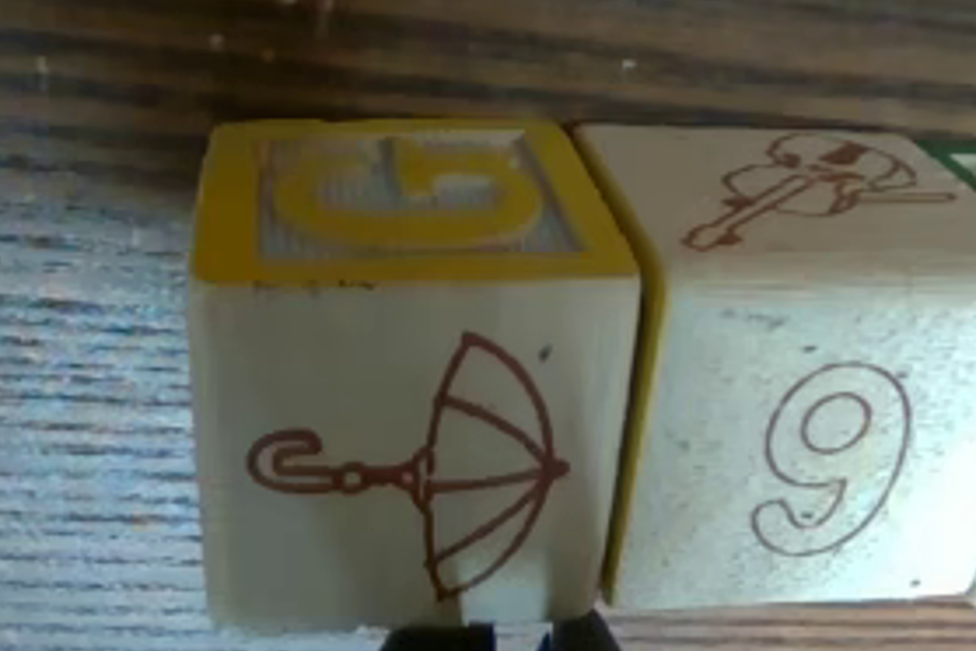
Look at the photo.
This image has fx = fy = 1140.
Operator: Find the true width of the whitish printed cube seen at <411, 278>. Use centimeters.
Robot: about 2.9 cm
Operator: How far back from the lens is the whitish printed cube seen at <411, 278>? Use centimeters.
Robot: about 7.4 cm
